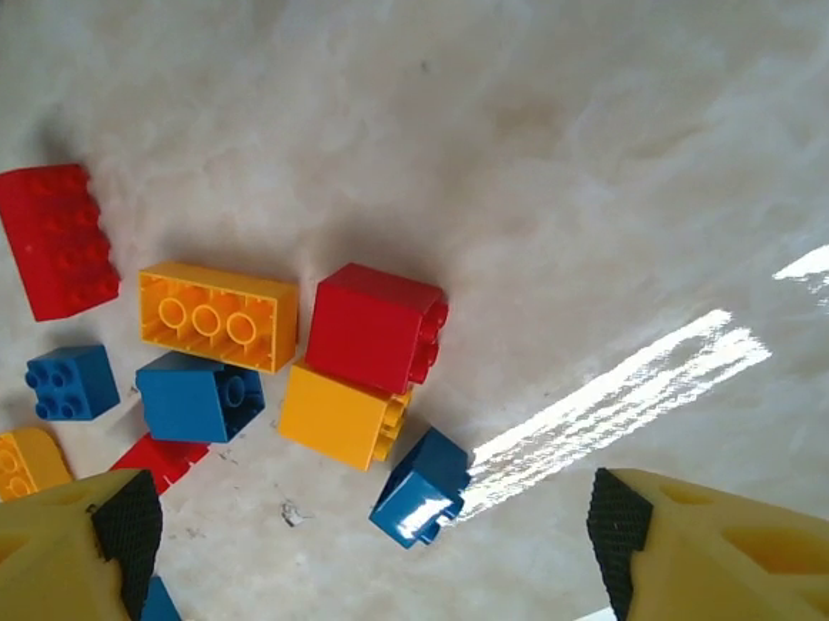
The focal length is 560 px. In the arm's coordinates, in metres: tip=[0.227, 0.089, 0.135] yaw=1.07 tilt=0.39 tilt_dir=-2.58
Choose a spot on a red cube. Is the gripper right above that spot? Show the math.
Red cube: pixel (374, 327)
Going straight down, the gripper lands at: (488, 295)
Gap right in the image: about -0.033 m
Gap up in the image: about -0.006 m
Image right, in the arm's axes = (cos(yaw), sin(yaw)) = (cos(1.07), sin(1.07)) = (0.480, 0.877)
Image up, in the arm's axes = (-sin(yaw), cos(yaw)) = (-0.877, 0.480)
Move = gap right * image right + gap up * image up = -0.033 * (0.480, 0.877) + (-0.006) * (-0.877, 0.480) = (-0.011, -0.032) m
Goal = tip + move = (0.227, 0.089) + (-0.011, -0.032) = (0.216, 0.057) m
Length of the move = sqrt((-0.011)^2 + (-0.032)^2) = 0.034 m
Lined up (within 0.02 m)? 0.034 >= 0.02, so no
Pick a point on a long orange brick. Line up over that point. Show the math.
Long orange brick: pixel (217, 313)
Going straight down, the gripper lands at: (488, 295)
Gap right in the image: about -0.101 m
Gap up in the image: about -0.010 m
Image right, in the arm's axes = (cos(yaw), sin(yaw)) = (cos(1.07), sin(1.07)) = (0.480, 0.877)
Image up, in the arm's axes = (-sin(yaw), cos(yaw)) = (-0.877, 0.480)
Move = gap right * image right + gap up * image up = -0.101 * (0.480, 0.877) + (-0.010) * (-0.877, 0.480) = (-0.040, -0.093) m
Goal = tip + move = (0.227, 0.089) + (-0.040, -0.093) = (0.187, -0.004) m
Length of the move = sqrt((-0.040)^2 + (-0.093)^2) = 0.101 m
Lined up to begin with (within 0.02 m)? 0.101 >= 0.02, so no
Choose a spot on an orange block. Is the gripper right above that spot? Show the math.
Orange block: pixel (341, 417)
Going straight down, the gripper lands at: (488, 295)
Gap right in the image: about -0.045 m
Gap up in the image: about -0.042 m
Image right, in the arm's axes = (cos(yaw), sin(yaw)) = (cos(1.07), sin(1.07)) = (0.480, 0.877)
Image up, in the arm's axes = (-sin(yaw), cos(yaw)) = (-0.877, 0.480)
Move = gap right * image right + gap up * image up = -0.045 * (0.480, 0.877) + (-0.042) * (-0.877, 0.480) = (0.015, -0.060) m
Goal = tip + move = (0.227, 0.089) + (0.015, -0.060) = (0.242, 0.029) m
Length of the move = sqrt(0.015^2 + (-0.060)^2) = 0.062 m
Lined up (within 0.02 m)? 0.062 >= 0.02, so no
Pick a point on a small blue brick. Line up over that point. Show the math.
Small blue brick: pixel (420, 487)
Going straight down, the gripper lands at: (488, 295)
Gap right in the image: about -0.017 m
Gap up in the image: about -0.065 m
Image right, in the arm's axes = (cos(yaw), sin(yaw)) = (cos(1.07), sin(1.07)) = (0.480, 0.877)
Image up, in the arm's axes = (-sin(yaw), cos(yaw)) = (-0.877, 0.480)
Move = gap right * image right + gap up * image up = -0.017 * (0.480, 0.877) + (-0.065) * (-0.877, 0.480) = (0.049, -0.046) m
Goal = tip + move = (0.227, 0.089) + (0.049, -0.046) = (0.276, 0.043) m
Length of the move = sqrt(0.049^2 + (-0.046)^2) = 0.067 m
Lined up to begin with (within 0.02 m)? 0.067 >= 0.02, so no
